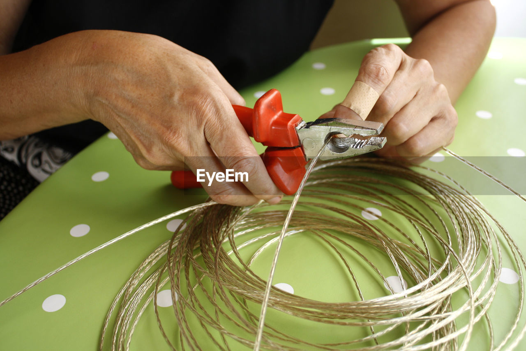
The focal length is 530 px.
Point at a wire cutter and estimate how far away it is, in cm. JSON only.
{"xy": [296, 141], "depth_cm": 41.3}
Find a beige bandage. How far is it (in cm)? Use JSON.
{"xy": [361, 99], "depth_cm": 43.4}
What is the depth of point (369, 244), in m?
0.447
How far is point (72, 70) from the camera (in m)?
0.446
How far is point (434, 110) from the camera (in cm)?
48.6
